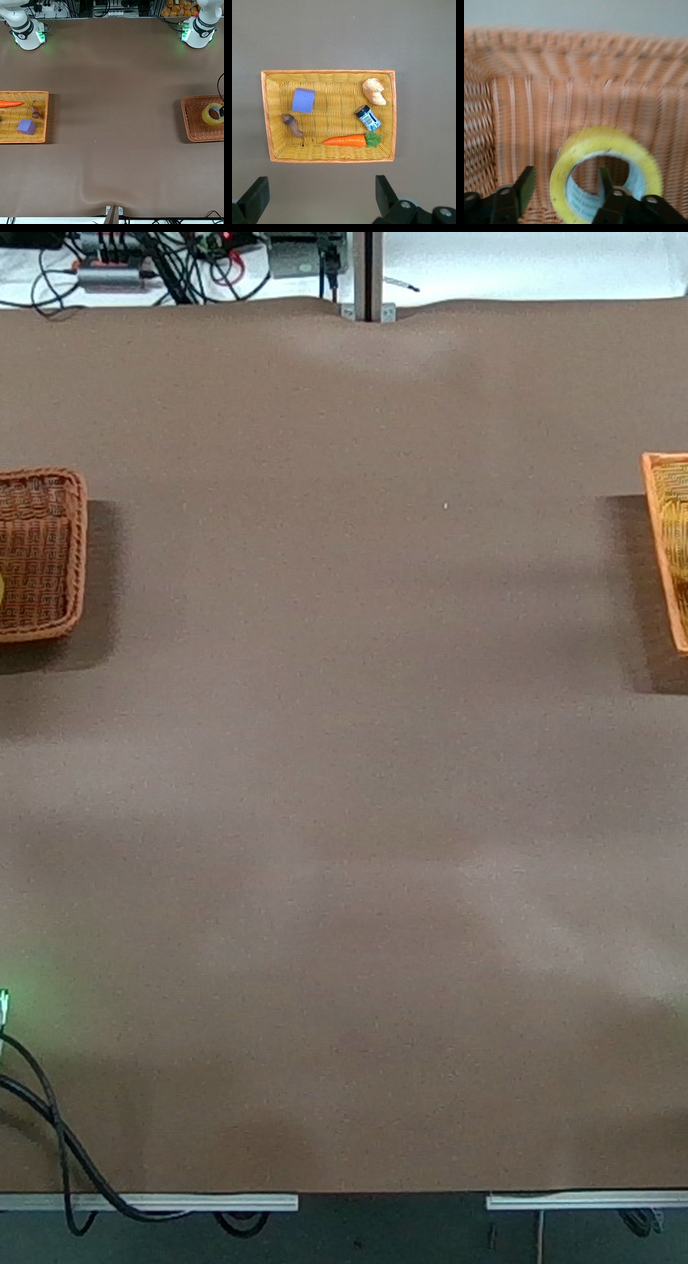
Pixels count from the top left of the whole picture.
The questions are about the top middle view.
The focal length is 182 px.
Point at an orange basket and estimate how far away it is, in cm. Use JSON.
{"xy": [268, 116], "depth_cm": 54.2}
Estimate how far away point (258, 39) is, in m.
0.575
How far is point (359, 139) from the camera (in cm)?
58.9
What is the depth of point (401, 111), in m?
0.609
